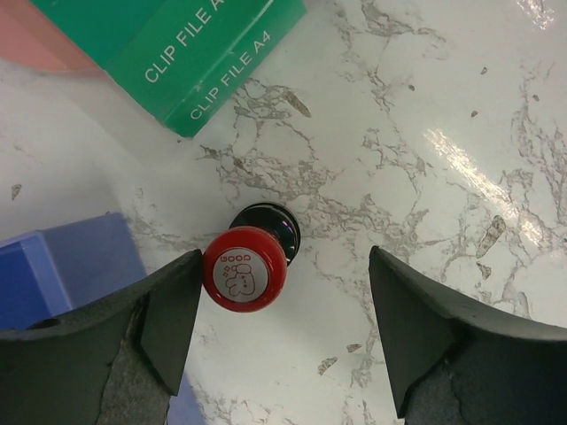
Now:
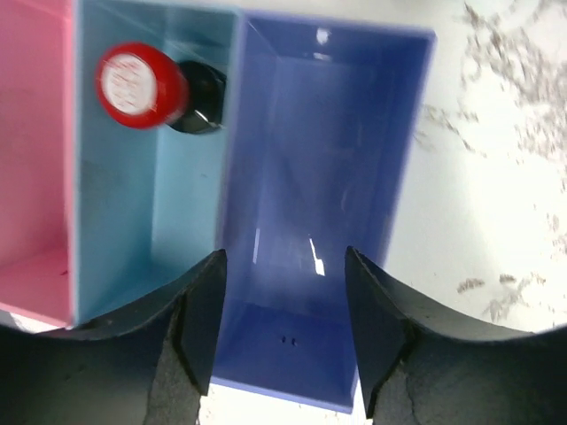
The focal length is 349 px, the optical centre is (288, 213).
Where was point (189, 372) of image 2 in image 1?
on the gripper
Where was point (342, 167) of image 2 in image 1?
hidden
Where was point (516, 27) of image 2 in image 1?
[248, 147]
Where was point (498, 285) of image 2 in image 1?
[349, 356]
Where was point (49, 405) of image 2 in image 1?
on the gripper
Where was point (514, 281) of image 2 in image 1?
[360, 347]
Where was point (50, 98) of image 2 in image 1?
out of view
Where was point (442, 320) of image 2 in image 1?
on the gripper
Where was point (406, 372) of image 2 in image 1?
on the gripper
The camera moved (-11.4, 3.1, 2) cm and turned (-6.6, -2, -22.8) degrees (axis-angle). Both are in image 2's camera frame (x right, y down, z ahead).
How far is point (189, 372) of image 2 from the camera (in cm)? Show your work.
Same point in image 1: it moves with the camera, so can't triangulate
Estimated depth ≈ 9.3 cm
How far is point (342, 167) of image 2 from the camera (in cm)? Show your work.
Same point in image 1: hidden, so can't triangulate
Estimated depth ≈ 21.1 cm
